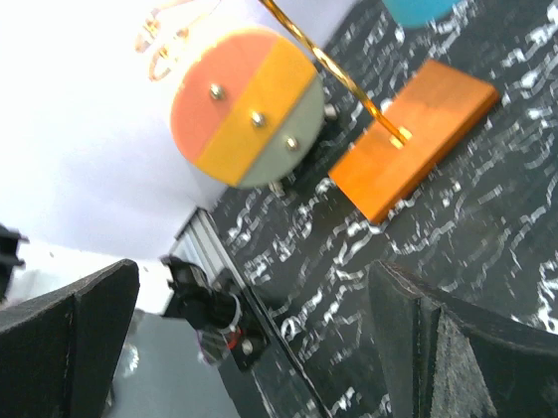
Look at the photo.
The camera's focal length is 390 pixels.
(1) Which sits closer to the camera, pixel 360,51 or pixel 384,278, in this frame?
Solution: pixel 384,278
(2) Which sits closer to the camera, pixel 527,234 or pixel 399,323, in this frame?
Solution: pixel 399,323
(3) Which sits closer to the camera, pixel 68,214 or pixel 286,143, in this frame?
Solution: pixel 286,143
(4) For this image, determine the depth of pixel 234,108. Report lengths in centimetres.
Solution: 56.2 centimeters
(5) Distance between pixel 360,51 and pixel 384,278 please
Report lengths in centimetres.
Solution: 64.8 centimeters
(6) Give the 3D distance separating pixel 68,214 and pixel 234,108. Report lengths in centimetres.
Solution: 43.6 centimeters
